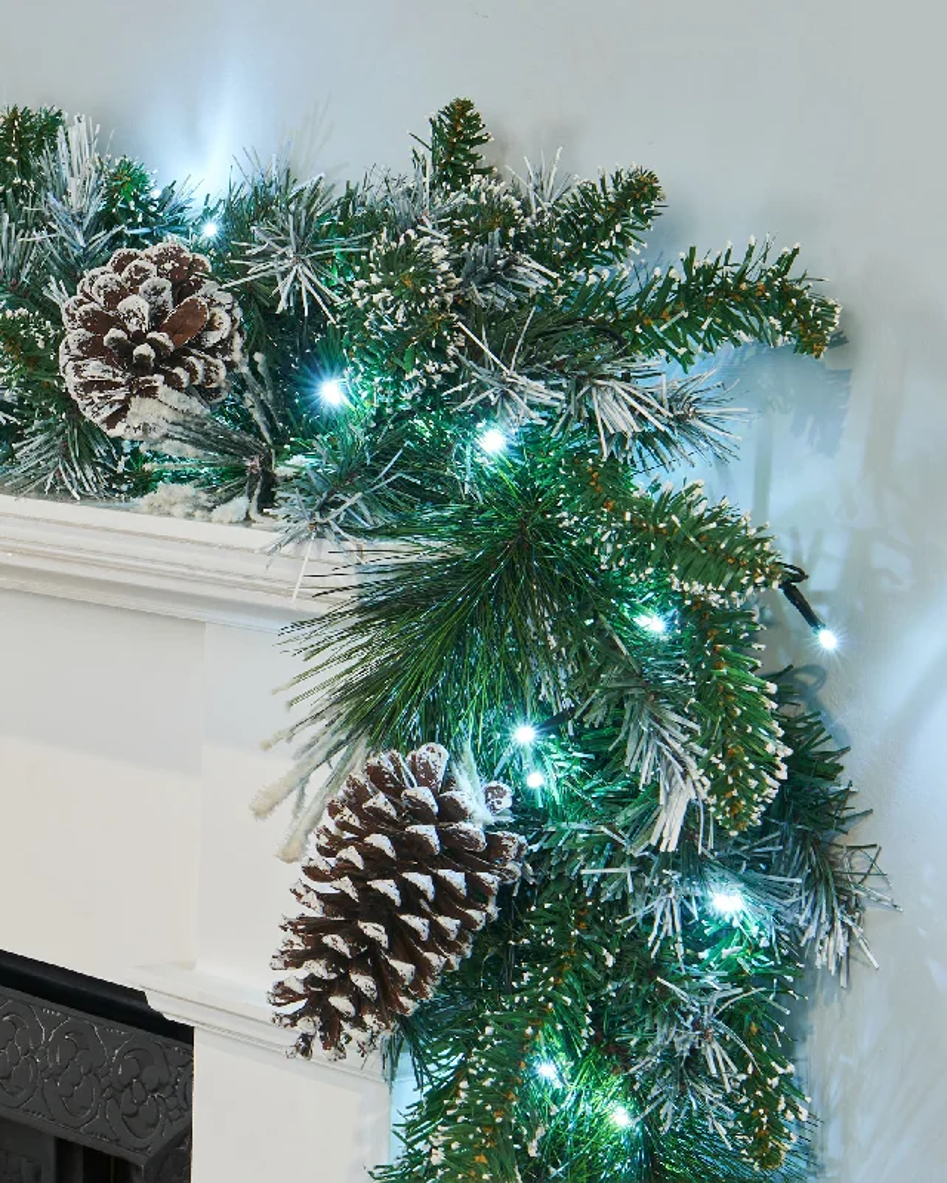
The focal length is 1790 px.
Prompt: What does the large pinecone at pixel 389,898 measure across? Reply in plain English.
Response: 6.0 centimeters

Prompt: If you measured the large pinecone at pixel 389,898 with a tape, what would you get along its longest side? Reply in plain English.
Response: That's around 10.5 centimeters.

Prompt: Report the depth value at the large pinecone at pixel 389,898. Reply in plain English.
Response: About 58.7 centimeters from the camera.

